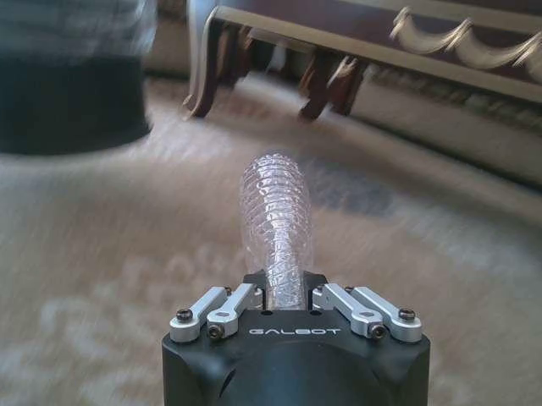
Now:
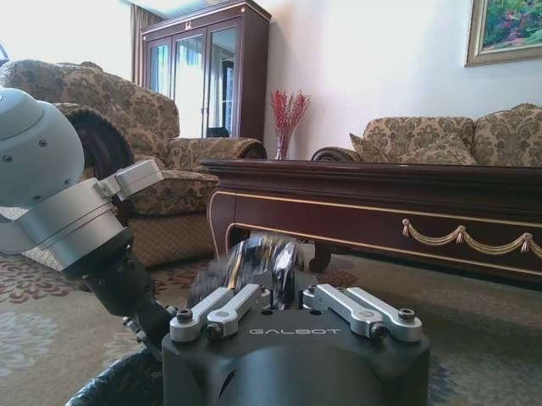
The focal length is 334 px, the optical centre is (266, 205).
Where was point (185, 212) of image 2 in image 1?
[176, 15]
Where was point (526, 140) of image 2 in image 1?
out of view
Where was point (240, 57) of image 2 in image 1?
out of view
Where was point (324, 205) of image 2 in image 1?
out of view
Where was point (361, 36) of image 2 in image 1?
out of view
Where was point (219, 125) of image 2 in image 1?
out of view
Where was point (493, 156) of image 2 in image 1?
out of view
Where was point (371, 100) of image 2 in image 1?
out of view
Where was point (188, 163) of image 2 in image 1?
out of view
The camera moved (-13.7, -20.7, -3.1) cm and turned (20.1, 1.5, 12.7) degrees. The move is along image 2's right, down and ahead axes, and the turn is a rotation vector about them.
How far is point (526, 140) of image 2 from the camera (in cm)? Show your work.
Same point in image 1: out of view, so can't triangulate
Estimated depth: about 201.7 cm
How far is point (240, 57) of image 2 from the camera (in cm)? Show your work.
Same point in image 1: out of view, so can't triangulate
Estimated depth: about 309.1 cm
